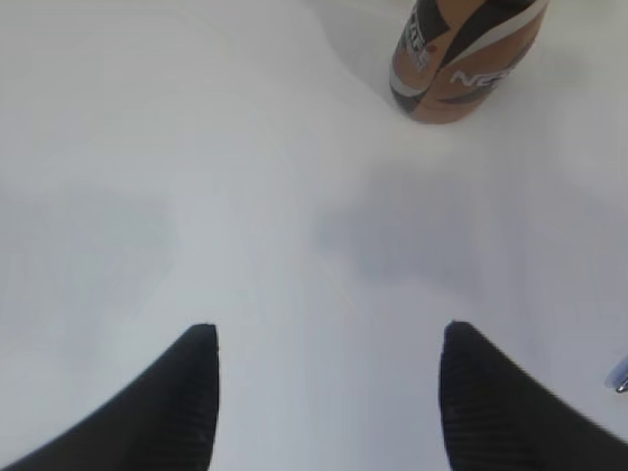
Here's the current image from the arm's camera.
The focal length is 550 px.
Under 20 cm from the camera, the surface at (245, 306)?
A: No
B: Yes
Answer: A: No
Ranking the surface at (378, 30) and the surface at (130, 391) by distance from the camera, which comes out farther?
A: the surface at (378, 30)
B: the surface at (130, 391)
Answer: A: the surface at (378, 30)
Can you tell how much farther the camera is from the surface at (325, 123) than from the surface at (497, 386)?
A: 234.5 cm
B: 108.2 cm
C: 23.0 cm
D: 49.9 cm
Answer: C: 23.0 cm
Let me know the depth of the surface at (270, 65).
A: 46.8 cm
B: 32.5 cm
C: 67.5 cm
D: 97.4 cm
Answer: B: 32.5 cm
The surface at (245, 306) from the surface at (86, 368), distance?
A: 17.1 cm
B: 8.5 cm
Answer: B: 8.5 cm
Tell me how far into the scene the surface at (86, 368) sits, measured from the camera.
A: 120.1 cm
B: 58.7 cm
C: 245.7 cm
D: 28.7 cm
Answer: D: 28.7 cm
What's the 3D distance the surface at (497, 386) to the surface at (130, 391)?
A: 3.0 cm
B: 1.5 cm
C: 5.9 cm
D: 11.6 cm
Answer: C: 5.9 cm
